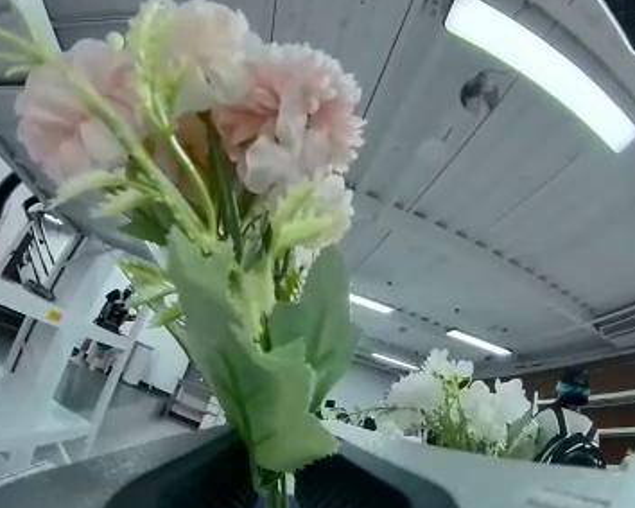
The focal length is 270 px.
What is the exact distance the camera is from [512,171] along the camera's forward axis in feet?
6.253

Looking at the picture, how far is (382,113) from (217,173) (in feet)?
6.848

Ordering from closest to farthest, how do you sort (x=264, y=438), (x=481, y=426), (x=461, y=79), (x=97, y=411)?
(x=264, y=438) → (x=481, y=426) → (x=97, y=411) → (x=461, y=79)

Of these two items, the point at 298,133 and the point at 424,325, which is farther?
the point at 424,325

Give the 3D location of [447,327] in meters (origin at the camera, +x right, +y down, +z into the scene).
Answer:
(2.204, 1.178, 4.301)

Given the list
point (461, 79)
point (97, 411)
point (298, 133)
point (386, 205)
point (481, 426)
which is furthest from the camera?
point (386, 205)

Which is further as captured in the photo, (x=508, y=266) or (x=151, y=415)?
(x=151, y=415)

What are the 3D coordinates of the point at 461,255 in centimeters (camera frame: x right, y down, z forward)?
(143.3, -0.5, 260.0)

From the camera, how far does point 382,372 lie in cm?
426.2

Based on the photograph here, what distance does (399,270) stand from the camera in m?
3.421

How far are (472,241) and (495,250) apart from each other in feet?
0.948

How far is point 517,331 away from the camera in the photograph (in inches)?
150.35

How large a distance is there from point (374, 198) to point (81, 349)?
493.3 centimetres

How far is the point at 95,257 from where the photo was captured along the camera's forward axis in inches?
47.41

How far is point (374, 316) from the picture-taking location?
13.930ft

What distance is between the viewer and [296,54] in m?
0.103

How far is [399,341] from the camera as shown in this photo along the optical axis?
15.038 ft

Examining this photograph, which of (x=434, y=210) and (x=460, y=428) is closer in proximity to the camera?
(x=460, y=428)

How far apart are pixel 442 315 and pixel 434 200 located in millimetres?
2371

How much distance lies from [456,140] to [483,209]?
753 millimetres

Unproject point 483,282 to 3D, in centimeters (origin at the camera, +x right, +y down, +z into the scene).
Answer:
(201.6, 30.4, 309.2)

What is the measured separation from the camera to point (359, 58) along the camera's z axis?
1581 millimetres

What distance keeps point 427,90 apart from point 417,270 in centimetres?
214.4
